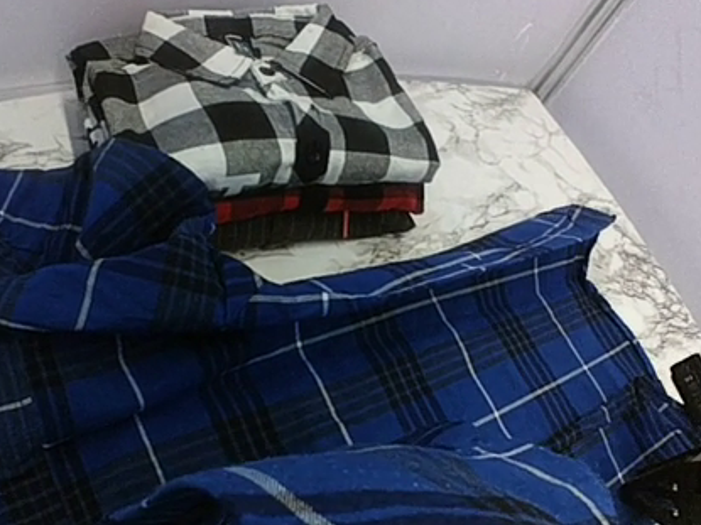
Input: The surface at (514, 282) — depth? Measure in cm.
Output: About 51.2 centimetres.
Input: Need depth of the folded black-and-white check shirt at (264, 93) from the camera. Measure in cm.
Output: About 40.1 centimetres.
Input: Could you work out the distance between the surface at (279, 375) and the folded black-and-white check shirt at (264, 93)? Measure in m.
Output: About 0.202 metres.
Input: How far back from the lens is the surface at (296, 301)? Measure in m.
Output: About 0.329 metres.
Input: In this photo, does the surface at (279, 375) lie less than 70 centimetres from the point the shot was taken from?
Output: Yes.
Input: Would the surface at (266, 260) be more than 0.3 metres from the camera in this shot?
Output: Yes.
